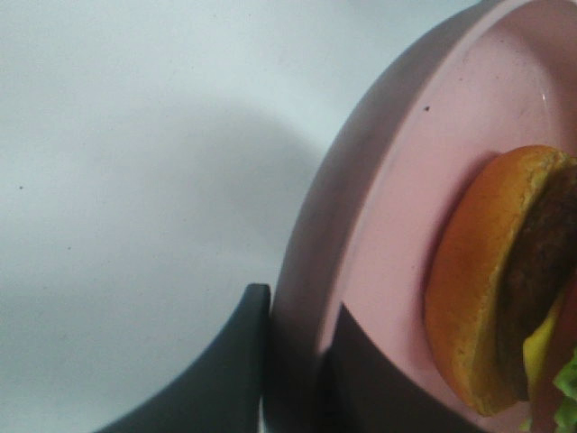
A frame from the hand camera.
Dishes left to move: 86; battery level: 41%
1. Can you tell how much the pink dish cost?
No, I can't tell its price from a photo.
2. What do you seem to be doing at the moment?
I seem to be reaching for the rim of a pink dish, perhaps to pick it up, though one photo can't confirm it.
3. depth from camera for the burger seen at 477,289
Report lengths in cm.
14.2 cm
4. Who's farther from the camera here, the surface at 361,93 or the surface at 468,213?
The surface at 361,93
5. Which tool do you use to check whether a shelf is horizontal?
A spirit level.
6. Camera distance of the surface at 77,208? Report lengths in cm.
22.5 cm
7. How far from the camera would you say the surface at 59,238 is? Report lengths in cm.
22.2 cm
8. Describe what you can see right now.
A pink dish holding what looks like a burger, with a bun, a brown patty and something yellow and green, sits on a pale surface with dark gripper fingers at the bottom of the view.
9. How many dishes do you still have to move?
I still have 86 dishes to move.
